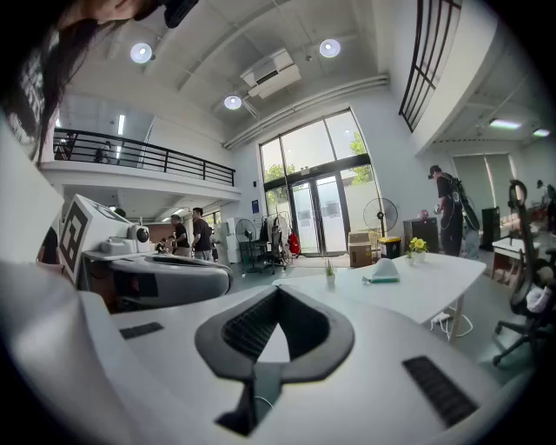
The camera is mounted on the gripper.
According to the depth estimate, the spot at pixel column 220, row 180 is 428 cm from the camera.
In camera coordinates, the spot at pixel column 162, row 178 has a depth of 257 cm.
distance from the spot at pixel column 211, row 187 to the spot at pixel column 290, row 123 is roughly 330 cm
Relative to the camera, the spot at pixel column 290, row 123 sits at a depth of 376 cm.
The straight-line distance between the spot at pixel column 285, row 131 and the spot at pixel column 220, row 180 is 288 cm.
